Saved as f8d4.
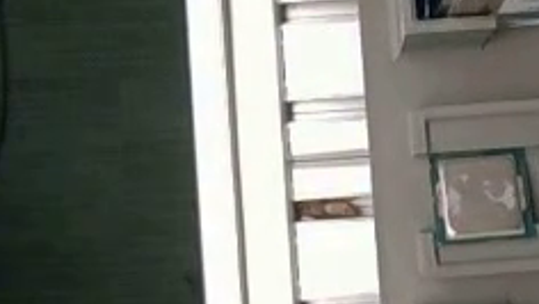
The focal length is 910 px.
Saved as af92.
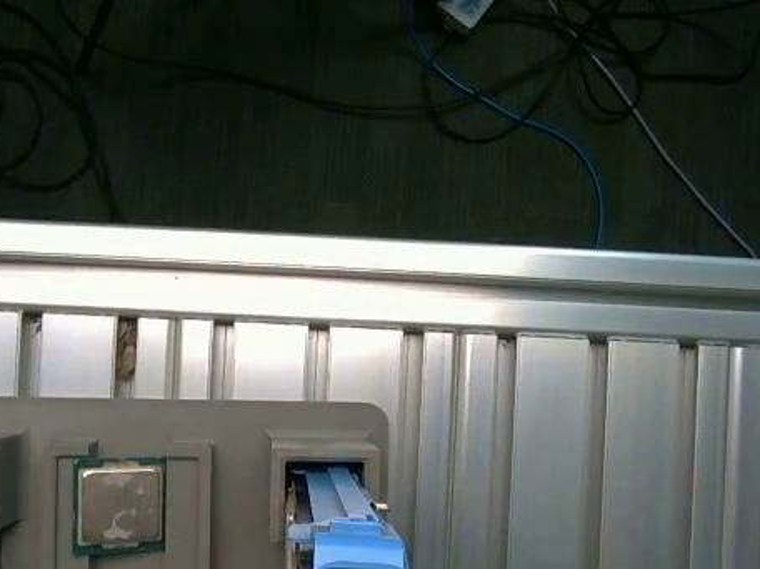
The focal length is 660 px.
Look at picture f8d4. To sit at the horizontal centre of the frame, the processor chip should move left.
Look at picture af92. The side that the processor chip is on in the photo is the left.
